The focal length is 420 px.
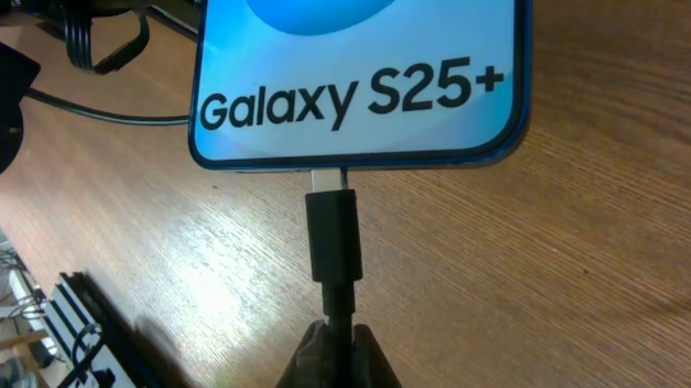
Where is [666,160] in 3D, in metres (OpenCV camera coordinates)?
(0.158, -0.017, 0.202)

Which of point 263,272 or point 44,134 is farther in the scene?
point 44,134

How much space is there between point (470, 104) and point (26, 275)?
2.776 m

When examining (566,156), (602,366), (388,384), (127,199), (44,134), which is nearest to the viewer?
(388,384)

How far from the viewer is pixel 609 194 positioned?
0.695 feet

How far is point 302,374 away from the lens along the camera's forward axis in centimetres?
6.7

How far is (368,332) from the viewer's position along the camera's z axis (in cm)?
8.5

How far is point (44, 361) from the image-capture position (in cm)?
185.5

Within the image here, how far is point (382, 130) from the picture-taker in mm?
79

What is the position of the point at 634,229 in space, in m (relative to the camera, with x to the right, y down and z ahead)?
(0.144, 0.018, 0.205)

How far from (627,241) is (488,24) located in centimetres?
18.5

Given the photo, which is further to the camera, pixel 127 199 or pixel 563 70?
pixel 127 199

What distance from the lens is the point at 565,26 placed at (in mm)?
234

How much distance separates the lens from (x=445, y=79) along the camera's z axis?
0.075 meters

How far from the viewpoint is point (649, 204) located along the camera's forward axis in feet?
0.666

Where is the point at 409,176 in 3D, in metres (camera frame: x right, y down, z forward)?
(0.041, -0.011, 0.269)

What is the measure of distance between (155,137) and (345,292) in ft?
1.249

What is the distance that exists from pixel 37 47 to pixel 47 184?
0.211 metres

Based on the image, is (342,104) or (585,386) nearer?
(342,104)

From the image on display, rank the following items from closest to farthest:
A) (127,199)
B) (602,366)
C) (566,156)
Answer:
(602,366) < (566,156) < (127,199)

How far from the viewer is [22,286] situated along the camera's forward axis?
2.184 metres

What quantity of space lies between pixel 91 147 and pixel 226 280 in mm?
264

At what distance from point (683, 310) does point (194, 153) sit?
0.224 meters
